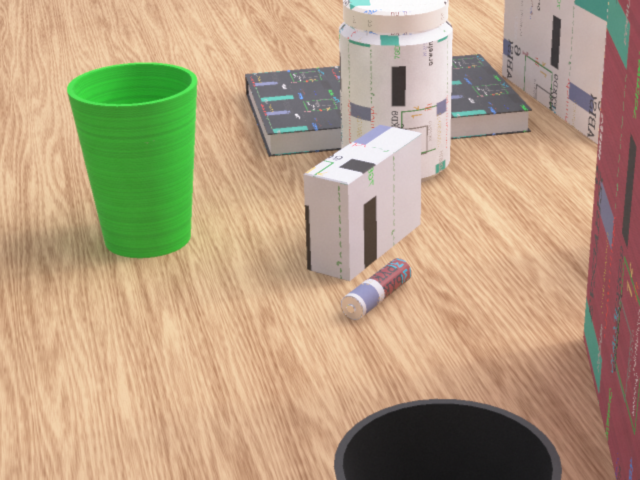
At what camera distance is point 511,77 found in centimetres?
98.2

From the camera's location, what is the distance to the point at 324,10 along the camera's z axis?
1176 millimetres

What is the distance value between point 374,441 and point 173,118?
11.86 inches

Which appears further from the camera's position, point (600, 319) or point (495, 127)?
point (495, 127)

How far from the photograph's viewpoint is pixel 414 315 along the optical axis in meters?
0.665

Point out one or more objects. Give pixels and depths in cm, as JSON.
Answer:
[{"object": "cup", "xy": [139, 153], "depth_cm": 69.6}, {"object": "battery", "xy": [376, 289], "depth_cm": 66.6}]

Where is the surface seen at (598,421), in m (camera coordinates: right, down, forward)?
(0.127, 0.083, 0.574)

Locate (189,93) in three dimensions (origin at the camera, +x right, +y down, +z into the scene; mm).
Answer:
(-73, -82, 700)

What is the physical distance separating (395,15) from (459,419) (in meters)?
0.367

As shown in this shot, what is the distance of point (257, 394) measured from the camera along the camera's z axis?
0.602 metres

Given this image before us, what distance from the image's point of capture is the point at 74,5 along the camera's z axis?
1216 mm

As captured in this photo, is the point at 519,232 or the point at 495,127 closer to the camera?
the point at 519,232

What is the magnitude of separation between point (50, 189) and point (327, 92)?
222 millimetres

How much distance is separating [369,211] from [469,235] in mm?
78

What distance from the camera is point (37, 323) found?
66.9 centimetres

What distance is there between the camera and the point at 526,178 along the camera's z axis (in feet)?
2.687

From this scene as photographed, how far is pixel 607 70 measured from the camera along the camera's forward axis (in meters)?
0.563

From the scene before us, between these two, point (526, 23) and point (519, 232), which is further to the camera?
point (526, 23)
